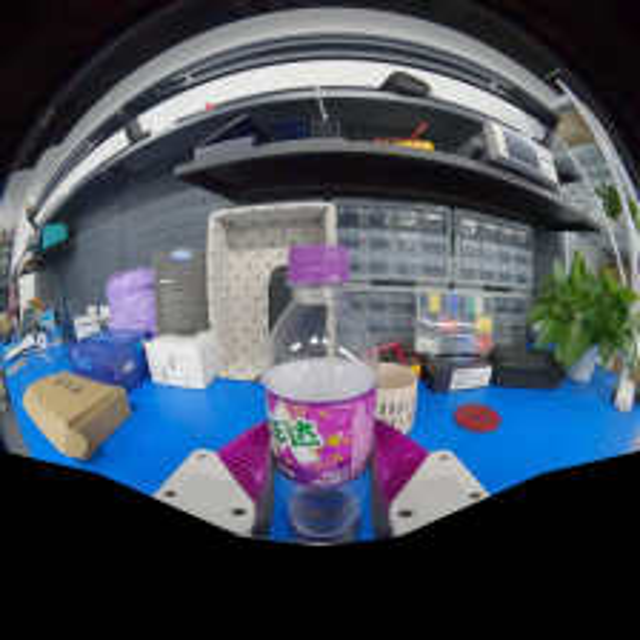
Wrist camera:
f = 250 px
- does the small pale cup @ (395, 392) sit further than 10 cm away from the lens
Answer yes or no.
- Yes.
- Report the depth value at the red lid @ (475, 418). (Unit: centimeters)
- 32.3 cm.
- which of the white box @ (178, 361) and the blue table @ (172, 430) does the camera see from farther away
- The white box.
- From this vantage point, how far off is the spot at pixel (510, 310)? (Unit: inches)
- 20.2 in.
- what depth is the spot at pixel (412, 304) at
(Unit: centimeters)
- 53.4 cm.
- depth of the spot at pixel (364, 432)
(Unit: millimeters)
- 106 mm.
